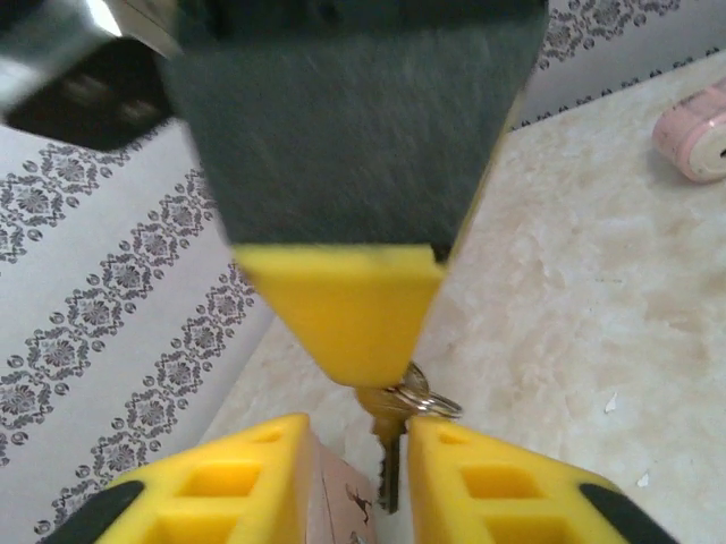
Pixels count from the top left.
Q: With point (159, 507) as zero, what's the depth of point (570, 401)?
A. 171.8 cm
B. 91.9 cm
C. 26.3 cm
D. 49.2 cm
A: C
Q: Please report the distance between the lens and point (126, 303).
A. 57.0 cm
B. 94.3 cm
A: A
Q: Could you estimate how far point (398, 266) is from the camera?
A. 6.6 cm
B. 1.7 cm
C. 3.3 cm
D. 13.1 cm
A: A
Q: Please report the distance between the lens and point (109, 326).
A. 115.8 cm
B. 55.2 cm
A: B
Q: Estimate depth: point (89, 349).
A. 53.1 cm
B. 89.1 cm
A: A
Q: In the actual world, point (398, 266) is how far from point (55, 345)?
A. 247.3 cm
B. 57.0 cm
C. 118.7 cm
D. 27.4 cm
A: B
Q: I'd like the distance from the camera to point (55, 345).
A. 102.3 cm
B. 25.1 cm
C. 12.5 cm
D. 50.7 cm
A: D
